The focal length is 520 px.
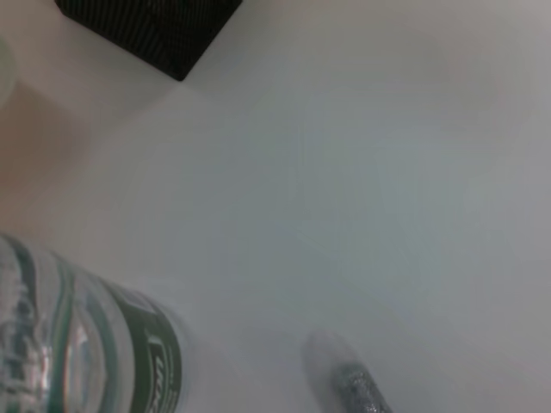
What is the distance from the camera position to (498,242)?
0.20 m

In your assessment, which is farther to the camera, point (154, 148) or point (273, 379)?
point (154, 148)

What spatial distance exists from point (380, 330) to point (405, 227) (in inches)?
1.65

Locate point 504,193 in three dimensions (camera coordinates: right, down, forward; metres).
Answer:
(0.094, -0.006, 0.211)

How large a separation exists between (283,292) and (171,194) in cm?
6.2

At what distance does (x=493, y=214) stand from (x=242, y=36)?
0.13 m

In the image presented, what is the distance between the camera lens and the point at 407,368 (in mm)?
194

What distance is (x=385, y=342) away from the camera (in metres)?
0.20

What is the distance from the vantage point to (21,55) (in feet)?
0.80

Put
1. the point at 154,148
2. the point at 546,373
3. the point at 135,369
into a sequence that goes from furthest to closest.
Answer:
the point at 154,148 → the point at 546,373 → the point at 135,369

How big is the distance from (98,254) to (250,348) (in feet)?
0.24

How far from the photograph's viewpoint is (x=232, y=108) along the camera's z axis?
0.751 ft

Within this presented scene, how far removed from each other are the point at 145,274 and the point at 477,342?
0.13 m

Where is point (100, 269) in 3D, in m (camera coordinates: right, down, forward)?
(-0.068, 0.024, 0.211)

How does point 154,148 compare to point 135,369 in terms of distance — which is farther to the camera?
point 154,148

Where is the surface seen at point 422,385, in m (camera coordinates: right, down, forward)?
(0.055, 0.064, 0.192)

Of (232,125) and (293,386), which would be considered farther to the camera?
(232,125)

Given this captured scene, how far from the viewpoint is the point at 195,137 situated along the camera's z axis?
0.742 ft

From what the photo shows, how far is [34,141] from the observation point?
23.0 centimetres

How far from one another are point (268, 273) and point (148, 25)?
105 mm

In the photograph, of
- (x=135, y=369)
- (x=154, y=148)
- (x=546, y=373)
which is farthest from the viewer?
(x=154, y=148)

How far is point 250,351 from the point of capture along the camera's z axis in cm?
19.9

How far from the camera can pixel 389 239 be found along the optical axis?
0.21m
